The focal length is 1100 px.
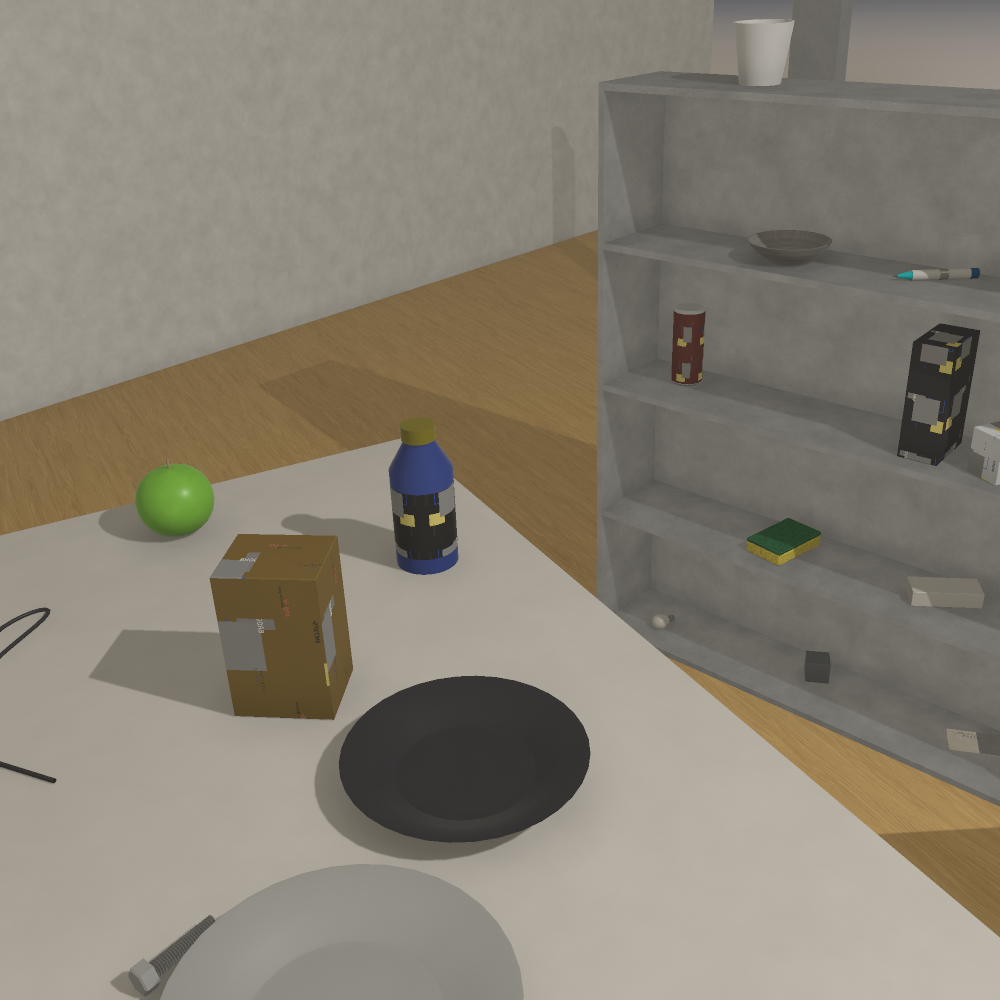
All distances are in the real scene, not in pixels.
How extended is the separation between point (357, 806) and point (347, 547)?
37.1 centimetres

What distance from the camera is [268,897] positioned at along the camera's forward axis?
0.62 meters

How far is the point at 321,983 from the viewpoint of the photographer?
58.9 centimetres

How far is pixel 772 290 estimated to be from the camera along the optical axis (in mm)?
1814

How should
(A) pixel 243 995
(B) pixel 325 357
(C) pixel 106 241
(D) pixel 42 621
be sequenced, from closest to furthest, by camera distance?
(A) pixel 243 995
(D) pixel 42 621
(C) pixel 106 241
(B) pixel 325 357

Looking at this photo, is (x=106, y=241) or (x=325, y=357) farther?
(x=325, y=357)

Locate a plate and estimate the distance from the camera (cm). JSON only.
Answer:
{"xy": [464, 759], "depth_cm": 74.6}

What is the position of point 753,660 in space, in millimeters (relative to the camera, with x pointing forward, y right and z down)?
(2020, 466, 295)

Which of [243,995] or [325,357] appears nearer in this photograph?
[243,995]

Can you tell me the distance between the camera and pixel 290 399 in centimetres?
329.6

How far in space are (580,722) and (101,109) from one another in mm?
3004

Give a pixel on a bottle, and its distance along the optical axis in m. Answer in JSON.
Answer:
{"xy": [423, 501], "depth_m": 0.939}

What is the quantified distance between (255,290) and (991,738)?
2780mm

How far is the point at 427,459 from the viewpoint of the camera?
933 millimetres

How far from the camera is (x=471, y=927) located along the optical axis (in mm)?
603

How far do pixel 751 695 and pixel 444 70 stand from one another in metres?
2.97

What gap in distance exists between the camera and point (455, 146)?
4244 mm

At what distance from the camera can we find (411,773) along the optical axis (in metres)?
0.73

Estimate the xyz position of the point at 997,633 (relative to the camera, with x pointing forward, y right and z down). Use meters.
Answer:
(1.640, 0.742, 0.199)
